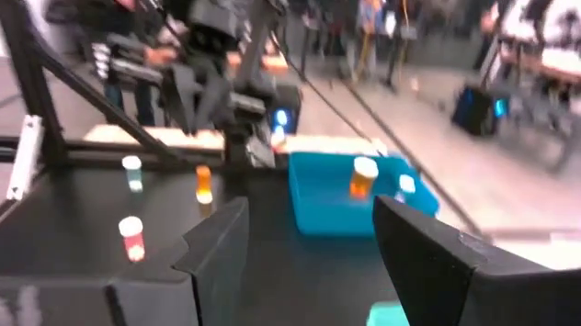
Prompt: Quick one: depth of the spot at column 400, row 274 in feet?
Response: 0.3 ft

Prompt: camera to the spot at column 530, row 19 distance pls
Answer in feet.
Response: 10.1 ft

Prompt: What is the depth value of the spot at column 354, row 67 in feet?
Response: 14.8 ft

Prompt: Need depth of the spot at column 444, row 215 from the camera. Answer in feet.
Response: 6.5 ft

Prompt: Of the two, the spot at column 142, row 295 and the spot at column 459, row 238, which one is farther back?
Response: the spot at column 459, row 238

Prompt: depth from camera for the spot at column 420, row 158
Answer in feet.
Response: 8.7 ft

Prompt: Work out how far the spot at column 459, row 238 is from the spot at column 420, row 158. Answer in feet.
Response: 9.2 ft

